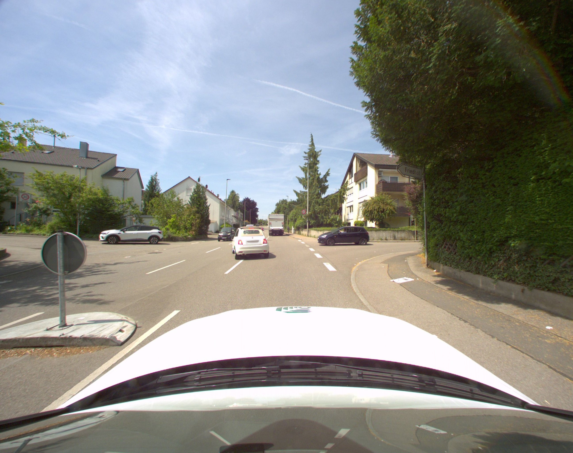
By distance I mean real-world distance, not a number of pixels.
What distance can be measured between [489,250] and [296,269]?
5138 millimetres

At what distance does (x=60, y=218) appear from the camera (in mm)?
18571

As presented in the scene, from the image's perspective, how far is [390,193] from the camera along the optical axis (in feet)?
82.5

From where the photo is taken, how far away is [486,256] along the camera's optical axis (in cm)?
422

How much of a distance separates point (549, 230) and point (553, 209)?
31cm

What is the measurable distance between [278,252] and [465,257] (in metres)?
8.91

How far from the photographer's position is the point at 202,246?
1755cm

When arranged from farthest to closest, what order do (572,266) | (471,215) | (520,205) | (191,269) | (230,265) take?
1. (230,265)
2. (191,269)
3. (471,215)
4. (520,205)
5. (572,266)

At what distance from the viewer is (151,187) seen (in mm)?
36853

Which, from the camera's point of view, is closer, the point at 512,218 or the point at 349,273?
the point at 512,218

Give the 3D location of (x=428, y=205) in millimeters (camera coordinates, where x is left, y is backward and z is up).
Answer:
(-4127, -6414, 573)

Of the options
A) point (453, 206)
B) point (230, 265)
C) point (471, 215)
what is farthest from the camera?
point (230, 265)

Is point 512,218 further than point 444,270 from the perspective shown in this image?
No

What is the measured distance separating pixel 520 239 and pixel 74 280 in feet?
34.8

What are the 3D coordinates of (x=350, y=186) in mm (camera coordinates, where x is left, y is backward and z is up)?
(-9343, -33580, 6046)

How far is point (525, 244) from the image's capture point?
351cm

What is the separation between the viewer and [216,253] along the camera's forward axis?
41.7 ft

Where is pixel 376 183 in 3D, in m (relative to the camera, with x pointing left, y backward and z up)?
(-10.14, -25.39, 4.89)

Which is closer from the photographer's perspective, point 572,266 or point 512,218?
point 572,266

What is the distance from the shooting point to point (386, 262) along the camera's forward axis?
840cm

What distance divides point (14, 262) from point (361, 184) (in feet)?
99.9

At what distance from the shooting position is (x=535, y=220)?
10.8 feet

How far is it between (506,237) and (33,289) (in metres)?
10.7
